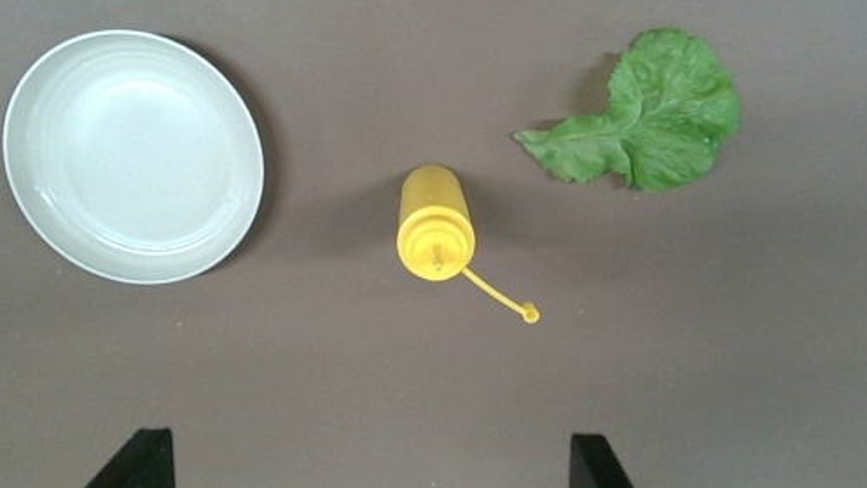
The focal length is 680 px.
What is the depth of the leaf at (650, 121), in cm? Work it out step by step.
Real size ≈ 14.1 cm
Edges: (576, 181), (721, 66)
Apparent size = √((721 - 576)² + (181 - 66)²) = 185 px
Depth = focal length · real size / apparent size = 680 · 14.1 / 185 = 51.8 cm
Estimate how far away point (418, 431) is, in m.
0.606
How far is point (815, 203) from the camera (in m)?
0.550
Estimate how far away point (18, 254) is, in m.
0.561
